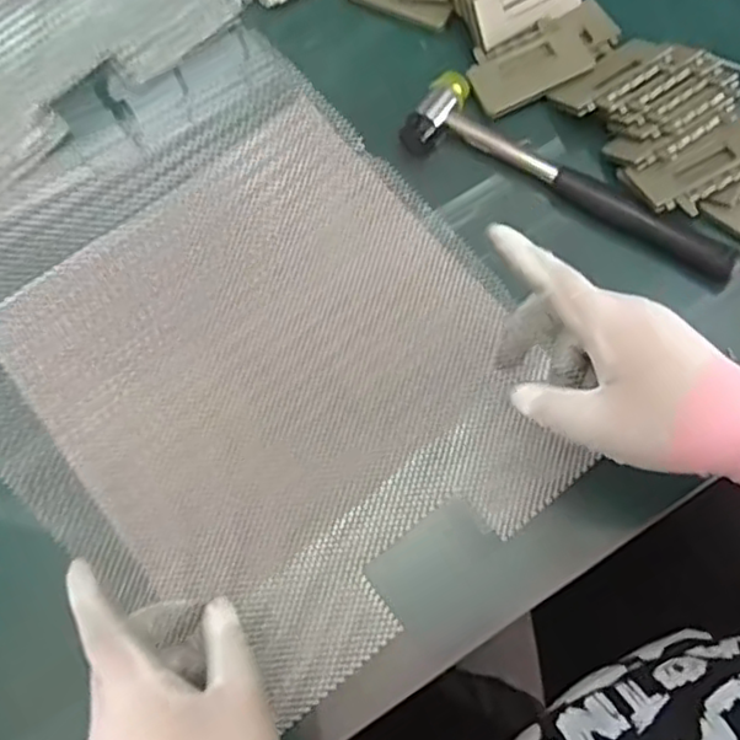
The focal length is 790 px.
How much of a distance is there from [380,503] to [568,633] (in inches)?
12.15

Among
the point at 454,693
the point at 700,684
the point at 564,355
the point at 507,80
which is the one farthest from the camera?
the point at 454,693

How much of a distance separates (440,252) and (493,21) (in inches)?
8.44

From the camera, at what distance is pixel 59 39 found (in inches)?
23.80

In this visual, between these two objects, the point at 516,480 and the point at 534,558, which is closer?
the point at 516,480

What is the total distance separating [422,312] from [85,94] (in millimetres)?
320

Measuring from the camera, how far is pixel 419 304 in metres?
0.460

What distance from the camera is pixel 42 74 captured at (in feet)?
1.954

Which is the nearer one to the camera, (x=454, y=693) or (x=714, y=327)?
(x=454, y=693)

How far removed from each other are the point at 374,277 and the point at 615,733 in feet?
0.872

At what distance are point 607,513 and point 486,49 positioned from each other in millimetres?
342

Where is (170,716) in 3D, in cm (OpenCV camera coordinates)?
(-8.7, 15.2, 35.8)

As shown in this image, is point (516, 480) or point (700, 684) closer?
point (700, 684)

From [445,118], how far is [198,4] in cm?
21.3

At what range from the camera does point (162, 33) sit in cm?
60.4

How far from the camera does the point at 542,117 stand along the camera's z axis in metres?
0.580

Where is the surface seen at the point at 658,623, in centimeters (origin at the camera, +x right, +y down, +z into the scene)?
(24.0, 21.1, 65.1)

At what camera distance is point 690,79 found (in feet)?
1.740

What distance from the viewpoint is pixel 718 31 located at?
0.732 metres

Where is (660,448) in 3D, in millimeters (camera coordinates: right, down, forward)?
(143, 38, 383)

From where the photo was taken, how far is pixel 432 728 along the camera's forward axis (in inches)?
30.35

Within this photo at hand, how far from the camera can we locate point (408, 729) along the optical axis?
751 mm

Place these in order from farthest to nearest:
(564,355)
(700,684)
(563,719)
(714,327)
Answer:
(714,327) → (564,355) → (563,719) → (700,684)
